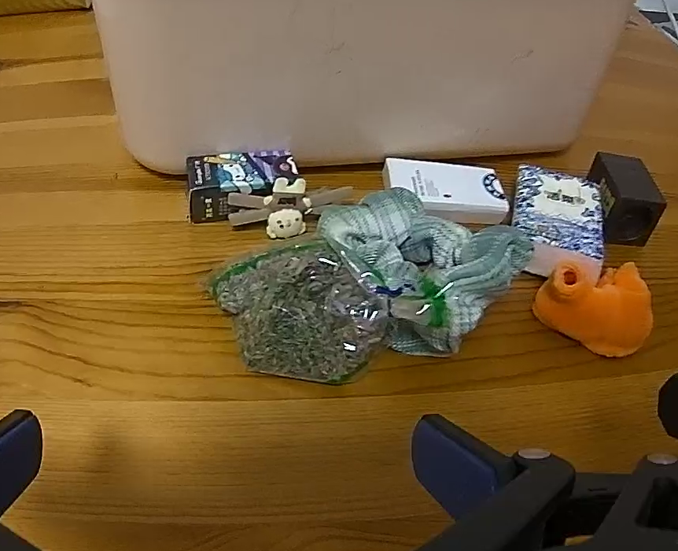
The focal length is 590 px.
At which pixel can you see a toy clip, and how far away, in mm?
(282, 212), 256 mm

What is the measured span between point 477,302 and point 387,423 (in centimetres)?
5.3

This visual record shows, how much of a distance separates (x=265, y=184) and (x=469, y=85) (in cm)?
10.8

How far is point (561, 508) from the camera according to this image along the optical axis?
92mm

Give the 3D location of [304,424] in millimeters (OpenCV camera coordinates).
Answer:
(-11, 52, 202)

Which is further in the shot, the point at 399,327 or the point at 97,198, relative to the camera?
the point at 97,198

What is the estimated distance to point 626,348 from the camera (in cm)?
23.4

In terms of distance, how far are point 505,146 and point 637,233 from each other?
87 mm

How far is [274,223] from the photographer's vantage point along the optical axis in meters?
0.255

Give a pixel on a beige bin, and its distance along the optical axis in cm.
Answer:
(345, 24), 22.3 cm

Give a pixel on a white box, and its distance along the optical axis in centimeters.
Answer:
[444,190], 27.7 centimeters

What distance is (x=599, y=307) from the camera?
229 mm

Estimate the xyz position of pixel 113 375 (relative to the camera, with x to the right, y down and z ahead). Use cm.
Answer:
(-8.3, 3.8, 20.5)

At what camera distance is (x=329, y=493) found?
186 millimetres

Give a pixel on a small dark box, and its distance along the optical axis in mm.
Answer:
(236, 174), 255 mm

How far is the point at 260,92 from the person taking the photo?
0.242 metres

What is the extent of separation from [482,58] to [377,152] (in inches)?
2.77

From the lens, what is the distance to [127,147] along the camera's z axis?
0.269 m

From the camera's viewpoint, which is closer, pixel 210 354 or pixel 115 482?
pixel 115 482

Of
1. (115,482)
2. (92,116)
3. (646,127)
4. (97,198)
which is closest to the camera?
(115,482)

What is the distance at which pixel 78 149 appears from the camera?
0.292 meters
